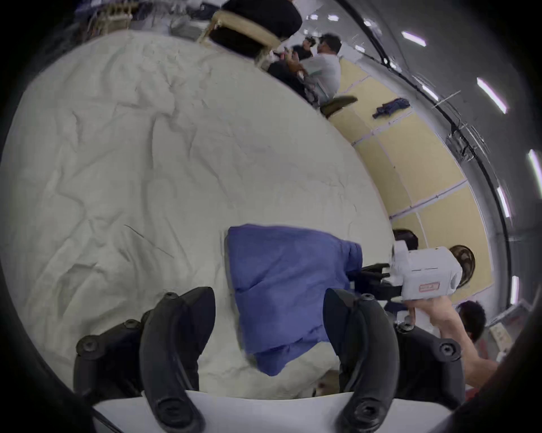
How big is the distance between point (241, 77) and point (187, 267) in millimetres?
589

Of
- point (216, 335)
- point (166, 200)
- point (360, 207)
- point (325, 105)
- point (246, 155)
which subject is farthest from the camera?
point (325, 105)

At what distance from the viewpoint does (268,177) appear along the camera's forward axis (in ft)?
0.89

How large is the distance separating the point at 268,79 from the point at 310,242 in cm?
79.4

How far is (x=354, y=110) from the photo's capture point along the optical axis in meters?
1.66

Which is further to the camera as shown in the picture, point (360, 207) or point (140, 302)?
point (360, 207)

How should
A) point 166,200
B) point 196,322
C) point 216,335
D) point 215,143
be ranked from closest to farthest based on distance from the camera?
point 196,322, point 216,335, point 166,200, point 215,143

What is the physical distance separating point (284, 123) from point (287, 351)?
0.51m

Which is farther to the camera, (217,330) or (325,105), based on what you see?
(325,105)

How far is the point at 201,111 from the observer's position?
23.1 centimetres

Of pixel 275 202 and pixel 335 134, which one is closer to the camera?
pixel 275 202

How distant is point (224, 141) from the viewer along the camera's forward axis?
23.8cm

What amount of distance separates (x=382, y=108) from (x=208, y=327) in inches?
90.06

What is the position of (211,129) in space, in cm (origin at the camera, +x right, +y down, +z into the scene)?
(-10.0, -14.5, 22.9)

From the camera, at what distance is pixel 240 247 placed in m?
0.17

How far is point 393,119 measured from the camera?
1.27 m

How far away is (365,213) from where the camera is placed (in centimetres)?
59.2

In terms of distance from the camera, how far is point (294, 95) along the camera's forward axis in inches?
27.28

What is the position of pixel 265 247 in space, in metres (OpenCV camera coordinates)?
(-0.007, 0.034, 0.183)

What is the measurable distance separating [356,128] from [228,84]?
1921mm

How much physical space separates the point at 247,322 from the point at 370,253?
496 mm

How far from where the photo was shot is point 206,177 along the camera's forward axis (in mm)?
193

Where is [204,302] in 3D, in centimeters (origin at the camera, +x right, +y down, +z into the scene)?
(-4.2, 5.4, 8.7)
